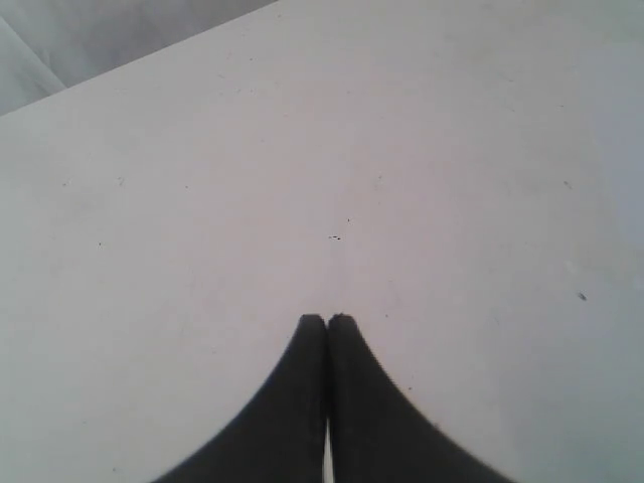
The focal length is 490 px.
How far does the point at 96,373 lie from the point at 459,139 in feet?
0.96

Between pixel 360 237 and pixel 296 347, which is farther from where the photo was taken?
pixel 360 237

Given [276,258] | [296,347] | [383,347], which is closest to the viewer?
[296,347]

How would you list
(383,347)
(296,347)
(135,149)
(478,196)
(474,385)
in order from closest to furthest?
(296,347)
(474,385)
(383,347)
(478,196)
(135,149)

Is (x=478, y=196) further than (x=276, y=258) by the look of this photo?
No

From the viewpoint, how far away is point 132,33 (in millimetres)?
749

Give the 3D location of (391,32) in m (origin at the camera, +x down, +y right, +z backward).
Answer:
(-0.186, 0.071, -0.495)

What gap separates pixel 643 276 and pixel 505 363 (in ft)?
0.26

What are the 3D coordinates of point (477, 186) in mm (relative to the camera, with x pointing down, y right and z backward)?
(-21, 99, -313)

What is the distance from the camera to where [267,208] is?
380 millimetres

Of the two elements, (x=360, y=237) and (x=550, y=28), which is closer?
(x=360, y=237)

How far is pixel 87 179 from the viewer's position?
52.9 cm

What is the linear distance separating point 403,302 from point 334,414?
0.19 m

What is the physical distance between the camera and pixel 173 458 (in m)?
0.27

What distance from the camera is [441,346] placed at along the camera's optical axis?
25.1cm

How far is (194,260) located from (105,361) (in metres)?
0.09

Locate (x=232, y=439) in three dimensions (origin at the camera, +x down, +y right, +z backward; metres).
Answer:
(0.030, -0.012, -0.068)

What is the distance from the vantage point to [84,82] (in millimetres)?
756

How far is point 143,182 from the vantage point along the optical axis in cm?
47.9

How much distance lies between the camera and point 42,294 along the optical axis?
41.5cm

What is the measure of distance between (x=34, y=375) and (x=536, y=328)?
330 mm

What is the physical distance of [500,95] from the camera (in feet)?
1.20

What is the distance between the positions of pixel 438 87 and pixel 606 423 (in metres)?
0.28
